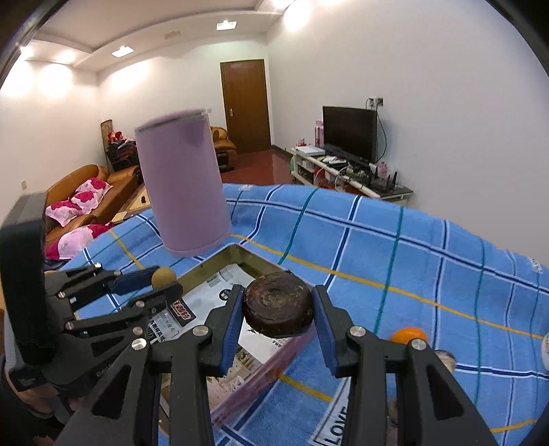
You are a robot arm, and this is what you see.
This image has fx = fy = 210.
Q: Guess how far the point at (155, 172) is from the lens. Use cm.
A: 25.6
Q: Which one is farther, camera-wise: the point at (365, 201) or the point at (234, 168)?
A: point at (234, 168)
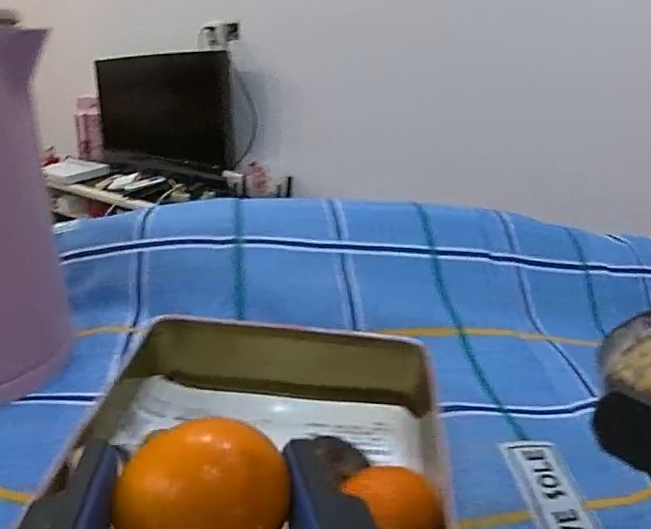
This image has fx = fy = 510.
Q: Guess how far the point at (325, 9) is from the lens. Use cm.
A: 150.7
Q: Which one is farther, camera-wise: the point at (567, 469) or the point at (448, 370)?
A: point at (448, 370)
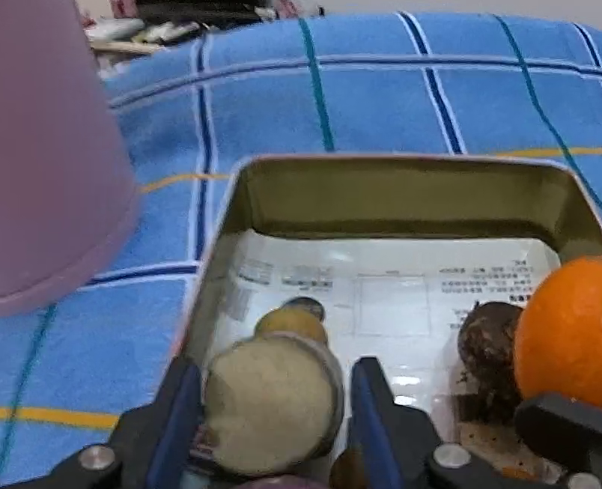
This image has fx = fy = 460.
Q: Guess how far the point at (176, 75) is from the lens. Use cm.
A: 29.5
Q: Which one is farther, camera-wise: the point at (287, 356) or the point at (451, 465)?
A: point at (287, 356)
